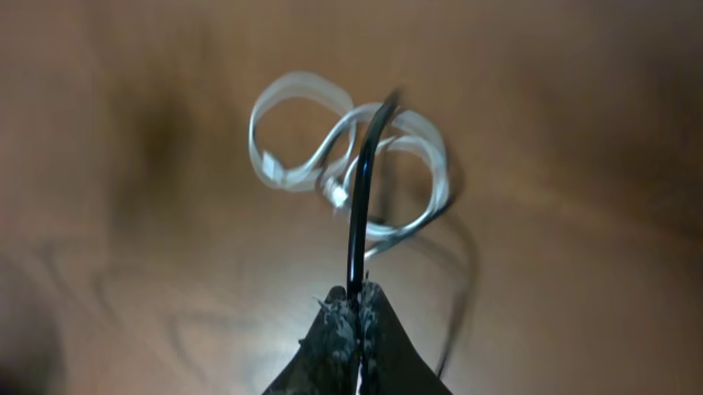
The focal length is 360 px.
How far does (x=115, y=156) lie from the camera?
1.351 feet

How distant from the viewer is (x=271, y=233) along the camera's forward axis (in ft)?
1.132

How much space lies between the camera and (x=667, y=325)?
0.825 feet

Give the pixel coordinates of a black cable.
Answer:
[360,188]

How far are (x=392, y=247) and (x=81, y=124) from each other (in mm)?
409

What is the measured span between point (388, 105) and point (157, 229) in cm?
27.5

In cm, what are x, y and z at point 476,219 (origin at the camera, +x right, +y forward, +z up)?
(10.7, 29.7, -2.0)

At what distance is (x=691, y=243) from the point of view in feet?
0.837

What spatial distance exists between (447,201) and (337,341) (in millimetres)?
255

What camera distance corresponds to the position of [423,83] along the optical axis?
32.7cm

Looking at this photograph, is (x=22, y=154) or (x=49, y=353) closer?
(x=49, y=353)

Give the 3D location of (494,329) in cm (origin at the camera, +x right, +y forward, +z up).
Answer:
(11.6, 28.0, -10.6)

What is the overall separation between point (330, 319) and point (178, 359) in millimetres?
346

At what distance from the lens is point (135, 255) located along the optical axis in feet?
1.259

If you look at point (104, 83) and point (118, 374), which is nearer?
point (118, 374)

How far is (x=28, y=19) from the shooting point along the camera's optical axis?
1.628ft

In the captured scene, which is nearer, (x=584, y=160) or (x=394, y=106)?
(x=584, y=160)

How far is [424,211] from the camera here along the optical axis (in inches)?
12.19
